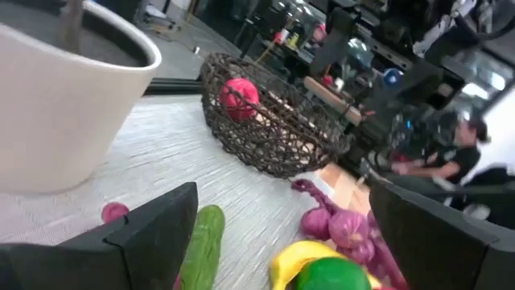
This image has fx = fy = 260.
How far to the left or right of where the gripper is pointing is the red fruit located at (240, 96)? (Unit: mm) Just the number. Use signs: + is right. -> -39
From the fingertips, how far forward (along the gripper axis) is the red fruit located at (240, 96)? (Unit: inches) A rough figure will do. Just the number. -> 11
